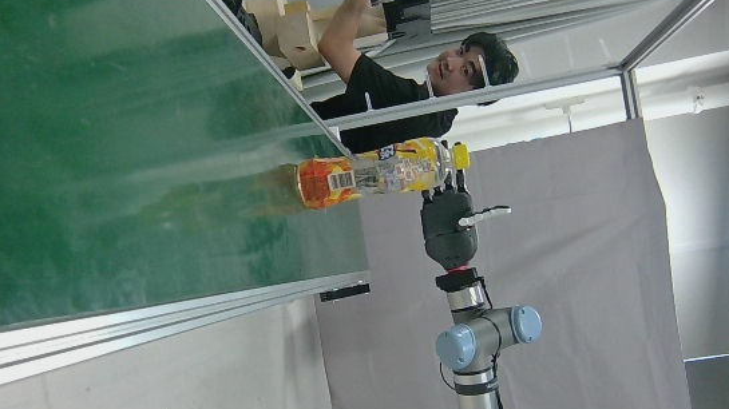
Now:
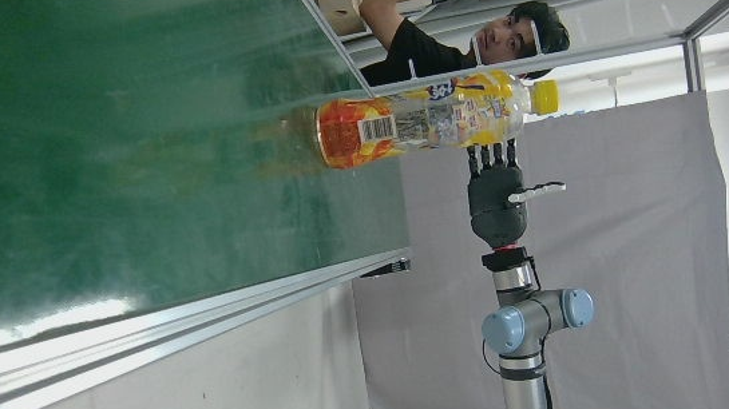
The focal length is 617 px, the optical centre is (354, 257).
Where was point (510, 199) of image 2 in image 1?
[460, 223]
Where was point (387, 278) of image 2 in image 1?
[349, 303]
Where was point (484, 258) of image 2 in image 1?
[438, 279]
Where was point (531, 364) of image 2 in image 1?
[483, 379]
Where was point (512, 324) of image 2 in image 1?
[464, 341]
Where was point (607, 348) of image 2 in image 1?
[562, 363]
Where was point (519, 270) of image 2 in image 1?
[471, 290]
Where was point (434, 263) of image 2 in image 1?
[394, 287]
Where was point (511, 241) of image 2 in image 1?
[463, 262]
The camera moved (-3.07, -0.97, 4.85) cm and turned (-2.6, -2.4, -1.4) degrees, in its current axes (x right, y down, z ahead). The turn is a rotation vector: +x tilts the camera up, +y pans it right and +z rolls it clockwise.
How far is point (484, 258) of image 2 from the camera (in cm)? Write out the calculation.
In image 1: (438, 279)
Lens distortion: small
Without the rotation = (438, 279) rotated by (2.6, 2.4, 1.4) degrees = (464, 253)
Parallax in x = 464 - 484 = -20 px
Pixels from centre = 464 - 354 = 110 px
Depth = (focal length × move right - pixels from centre × move ahead) / parallax = (617 × (-3.07) - 110 × 4.85) / (-20) = (-1894.19 - 533.5) / (-20) = -2427.69 / (-20) = 121.4 cm
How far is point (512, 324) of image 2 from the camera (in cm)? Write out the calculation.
In image 1: (464, 341)
Lens distortion: small
Without the rotation = (464, 341) rotated by (2.6, 2.4, 1.4) degrees = (488, 316)
Parallax in x = 488 - 512 = -24 px
Pixels from centre = 488 - 354 = 134 px
Depth = (focal length × move right - pixels from centre × move ahead) / parallax = (617 × (-3.07) - 134 × 4.85) / (-24) = (-1894.19 - 649.9) / (-24) = -2544.09 / (-24) = 106.0 cm
